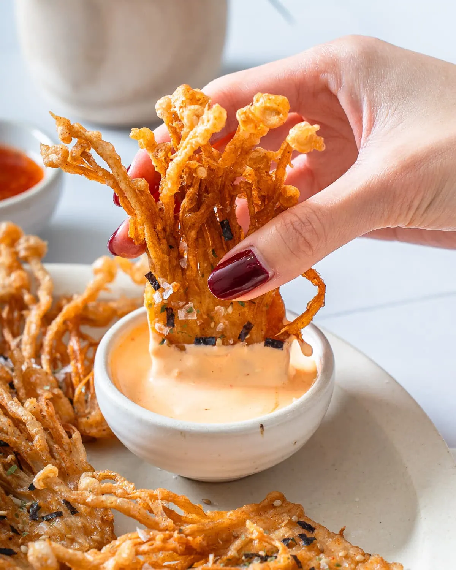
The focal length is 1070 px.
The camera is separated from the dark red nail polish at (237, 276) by 32.8 cm.
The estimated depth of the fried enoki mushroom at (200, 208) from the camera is 34.2 cm.
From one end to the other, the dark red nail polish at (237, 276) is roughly 1.8 cm.
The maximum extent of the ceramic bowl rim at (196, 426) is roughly 7.3 cm.
